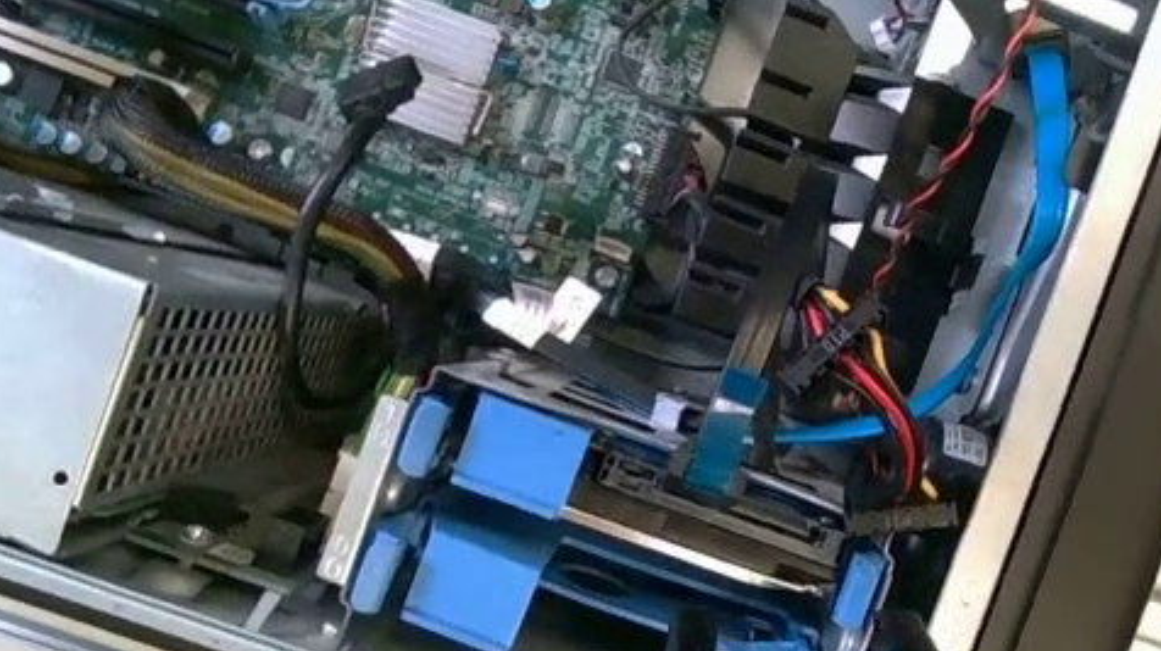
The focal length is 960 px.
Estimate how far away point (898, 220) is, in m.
0.26
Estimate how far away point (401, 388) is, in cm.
28.3
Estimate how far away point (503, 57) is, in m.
0.35
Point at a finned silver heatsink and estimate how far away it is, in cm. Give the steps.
Position in the image: (452, 45)
Edges: (403, 126), (448, 7)
Span in pixels = sqrt((448 - 403)^2 + (126 - 7)^2) = 127 px
True span ≈ 4.5 cm
Distance = focal length * true span / span in pixels = 960 * 4.5 / 127 = 34.0 cm
